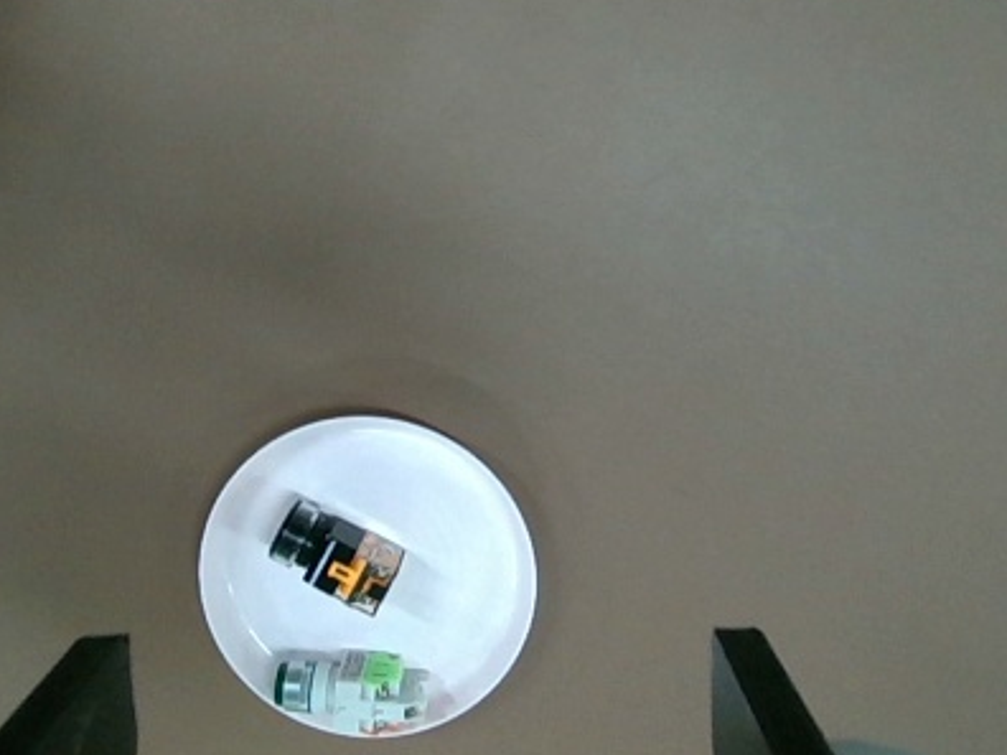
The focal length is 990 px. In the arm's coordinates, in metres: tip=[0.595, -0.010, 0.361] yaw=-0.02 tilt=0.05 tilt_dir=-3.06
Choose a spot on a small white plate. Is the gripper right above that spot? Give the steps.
Small white plate: pixel (456, 616)
Where the gripper would land: (497, 319)
Offset right in the image: about -0.025 m
Offset up in the image: about -0.166 m
Image right, in the arm's axes = (cos(yaw), sin(yaw)) = (cos(-0.02), sin(-0.02)) = (1.000, -0.020)
Image up, in the arm's axes = (-sin(yaw), cos(yaw)) = (0.020, 1.000)
Move = offset right * image right + offset up * image up = -0.025 * (1.000, -0.020) + (-0.166) * (0.020, 1.000) = (-0.028, -0.166) m
Goal = tip + move = (0.595, -0.010) + (-0.028, -0.166) = (0.567, -0.176) m
Distance to move = sqrt((-0.028)^2 + (-0.166)^2) = 0.168 m
Lined up (within 0.02 m)? 0.168 >= 0.02, so no
